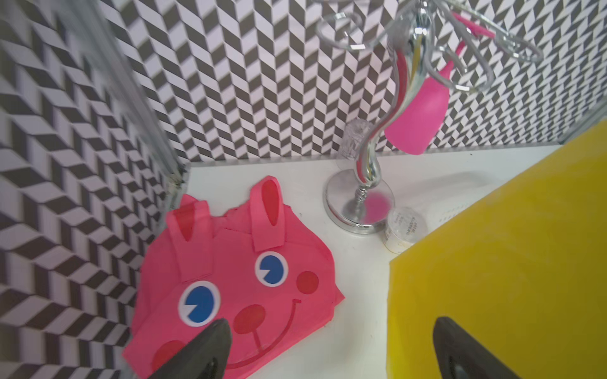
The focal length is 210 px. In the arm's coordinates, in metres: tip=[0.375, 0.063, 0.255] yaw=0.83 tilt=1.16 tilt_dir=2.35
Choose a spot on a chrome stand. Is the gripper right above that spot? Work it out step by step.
Chrome stand: at (361, 202)
Going straight down, the gripper lands at: (294, 359)
Gap right in the image ~ 0.122 m
Gap up in the image ~ 0.236 m
Image right, in the arm's axes = (cos(yaw), sin(yaw)) = (cos(0.83), sin(0.83)) = (0.675, 0.738)
Image up, in the arm's axes = (-sin(yaw), cos(yaw)) = (-0.738, 0.675)
Move = gap right * image right + gap up * image up = 0.122 * (0.675, 0.738) + 0.236 * (-0.738, 0.675) = (-0.092, 0.249) m
Target = tip + move = (0.375, 0.063) + (-0.092, 0.249) = (0.283, 0.312) m
Length of the move = sqrt((-0.092)**2 + 0.249**2) = 0.265 m
Lined up (within 0.02 m)? 0.265 >= 0.02, so no
